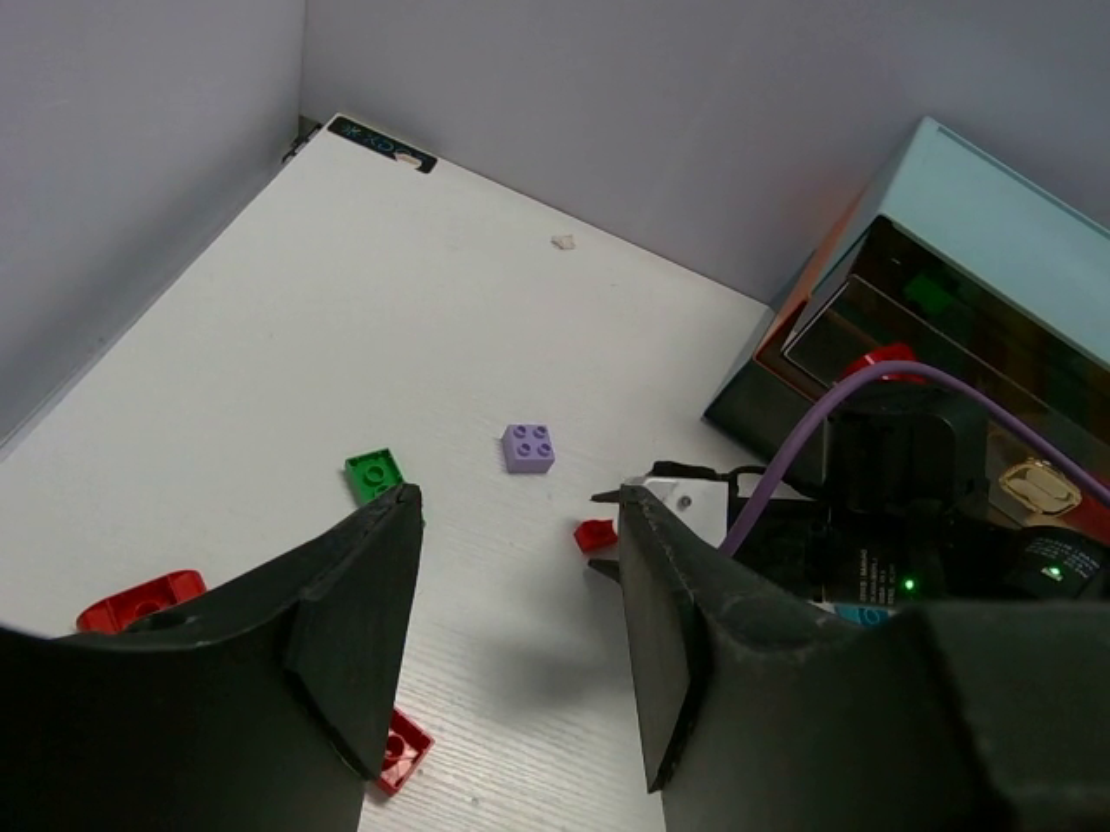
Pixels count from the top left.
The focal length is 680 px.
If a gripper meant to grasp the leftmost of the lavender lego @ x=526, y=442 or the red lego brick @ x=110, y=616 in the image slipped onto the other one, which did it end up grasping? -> the lavender lego
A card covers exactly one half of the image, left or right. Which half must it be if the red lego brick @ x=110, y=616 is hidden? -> left
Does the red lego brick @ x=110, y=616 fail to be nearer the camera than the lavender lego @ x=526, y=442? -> no
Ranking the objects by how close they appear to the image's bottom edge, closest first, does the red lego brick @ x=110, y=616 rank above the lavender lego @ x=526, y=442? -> yes
